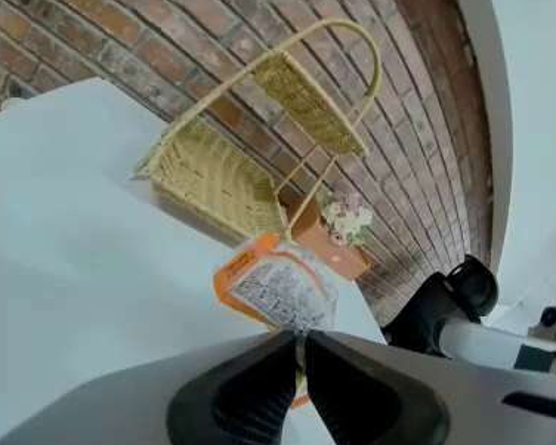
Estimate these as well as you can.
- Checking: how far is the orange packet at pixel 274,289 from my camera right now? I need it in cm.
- From where the picture was taken, the orange packet at pixel 274,289 is about 11.0 centimeters away.
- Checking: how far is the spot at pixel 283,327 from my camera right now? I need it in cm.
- From where the picture was taken, the spot at pixel 283,327 is about 10.8 centimeters away.
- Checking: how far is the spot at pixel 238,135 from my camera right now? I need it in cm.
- From where the picture was taken, the spot at pixel 238,135 is about 47.3 centimeters away.
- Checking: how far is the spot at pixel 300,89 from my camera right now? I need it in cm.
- From where the picture was taken, the spot at pixel 300,89 is about 21.0 centimeters away.
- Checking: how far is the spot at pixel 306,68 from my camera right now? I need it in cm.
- From where the picture was taken, the spot at pixel 306,68 is about 40.9 centimeters away.
